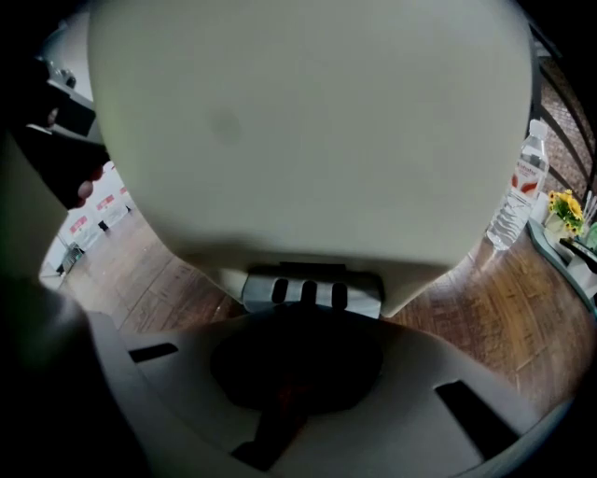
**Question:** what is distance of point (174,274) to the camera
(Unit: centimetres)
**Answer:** 18.1cm.

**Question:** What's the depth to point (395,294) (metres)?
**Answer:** 0.080m.

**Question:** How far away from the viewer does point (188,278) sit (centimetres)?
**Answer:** 17.3cm.

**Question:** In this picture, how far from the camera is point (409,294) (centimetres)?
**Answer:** 7.5cm.

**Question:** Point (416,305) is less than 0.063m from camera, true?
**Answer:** No.

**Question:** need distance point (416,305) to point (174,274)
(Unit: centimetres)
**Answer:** 32.6cm.

